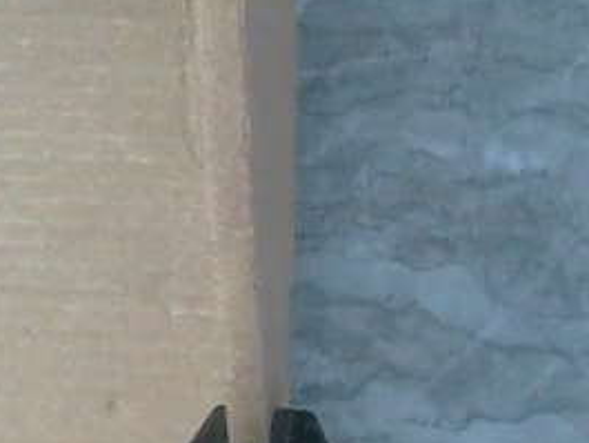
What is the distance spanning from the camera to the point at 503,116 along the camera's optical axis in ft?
0.575

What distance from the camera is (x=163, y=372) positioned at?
0.182 m

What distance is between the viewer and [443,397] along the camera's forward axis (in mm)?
180

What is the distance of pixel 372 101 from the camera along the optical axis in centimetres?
17.9

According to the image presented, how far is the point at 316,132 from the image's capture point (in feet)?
0.593

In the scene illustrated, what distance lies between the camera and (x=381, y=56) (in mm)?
178

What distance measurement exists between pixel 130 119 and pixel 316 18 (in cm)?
3.9

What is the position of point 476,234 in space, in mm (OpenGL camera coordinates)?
(33, -3, -177)

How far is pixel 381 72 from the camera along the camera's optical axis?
0.178m

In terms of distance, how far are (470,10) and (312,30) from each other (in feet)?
0.094

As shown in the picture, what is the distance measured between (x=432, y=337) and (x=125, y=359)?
5.8 cm

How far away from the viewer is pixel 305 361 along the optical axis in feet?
0.603

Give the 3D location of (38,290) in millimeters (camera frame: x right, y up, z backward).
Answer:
(-49, -13, -185)

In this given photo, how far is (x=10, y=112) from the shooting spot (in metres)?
0.182

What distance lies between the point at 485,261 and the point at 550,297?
0.044 ft

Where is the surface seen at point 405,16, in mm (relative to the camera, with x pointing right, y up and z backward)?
(20, 36, -177)
